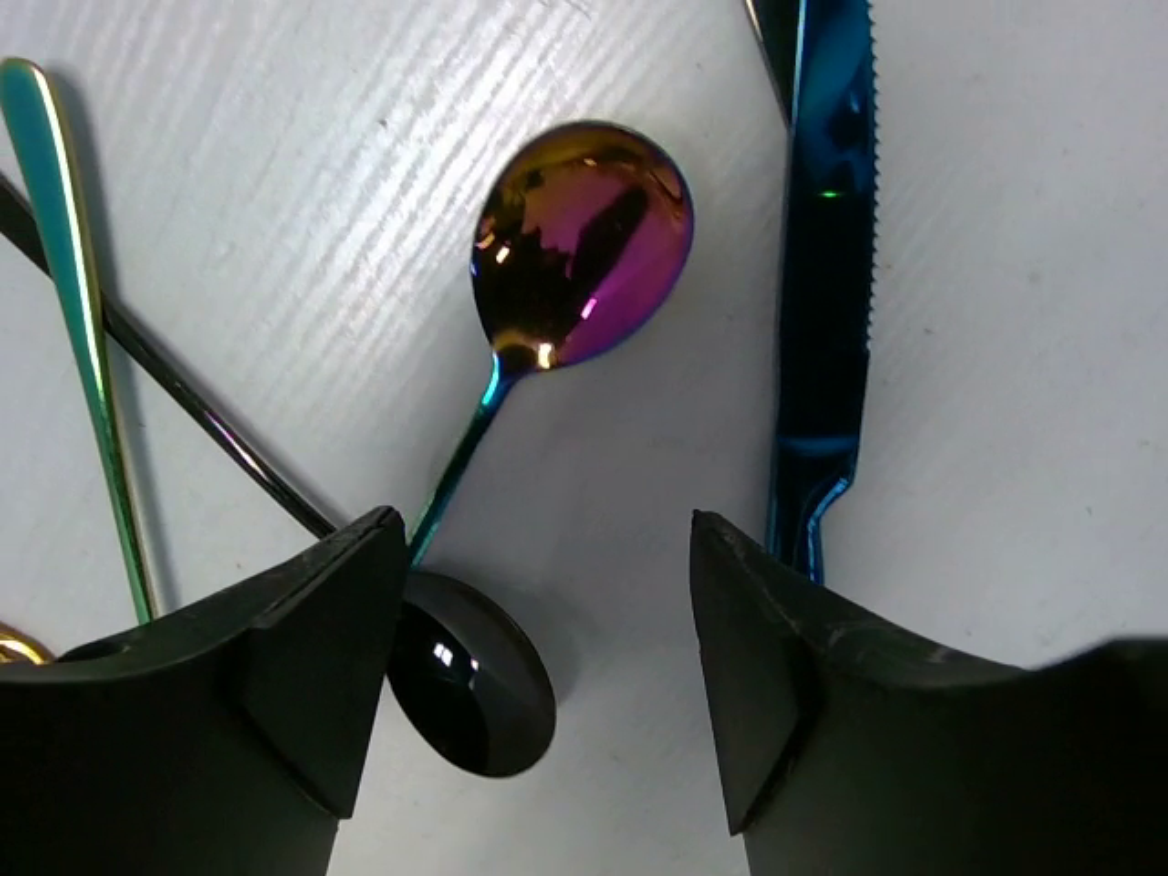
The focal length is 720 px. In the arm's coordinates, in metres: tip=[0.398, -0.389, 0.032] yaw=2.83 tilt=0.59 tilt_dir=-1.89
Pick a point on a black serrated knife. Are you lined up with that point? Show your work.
Black serrated knife: at (816, 41)
Going straight down, the gripper lands at: (548, 491)
Gap right in the image: about 0.052 m
Gap up in the image: about 0.092 m
Image right, in the arm's axes = (cos(yaw), sin(yaw)) = (cos(2.83), sin(2.83)) = (-0.952, 0.307)
Image up, in the arm's axes = (-sin(yaw), cos(yaw)) = (-0.307, -0.952)
Move = gap right * image right + gap up * image up = 0.052 * (-0.952, 0.307) + 0.092 * (-0.307, -0.952) = (-0.078, -0.072) m
Goal = tip + move = (0.398, -0.389) + (-0.078, -0.072) = (0.320, -0.461) m
Length of the move = sqrt((-0.078)^2 + (-0.072)^2) = 0.106 m
Lined up (within 0.02 m)? 0.106 >= 0.02, so no
